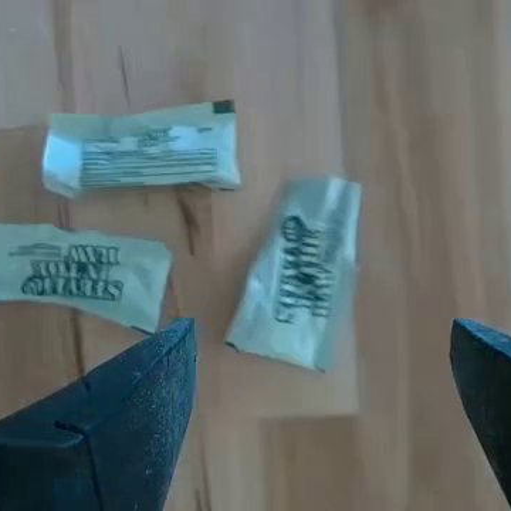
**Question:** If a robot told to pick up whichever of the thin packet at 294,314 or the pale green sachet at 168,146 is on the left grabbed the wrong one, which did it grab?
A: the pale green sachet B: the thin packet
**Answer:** B

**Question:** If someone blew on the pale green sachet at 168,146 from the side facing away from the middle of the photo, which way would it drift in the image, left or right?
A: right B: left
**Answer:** A

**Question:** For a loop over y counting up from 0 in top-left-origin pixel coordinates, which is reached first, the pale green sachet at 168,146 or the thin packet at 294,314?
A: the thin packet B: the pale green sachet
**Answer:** B

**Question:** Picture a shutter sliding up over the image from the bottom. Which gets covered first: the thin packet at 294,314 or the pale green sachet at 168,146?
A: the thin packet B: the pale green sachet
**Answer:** A

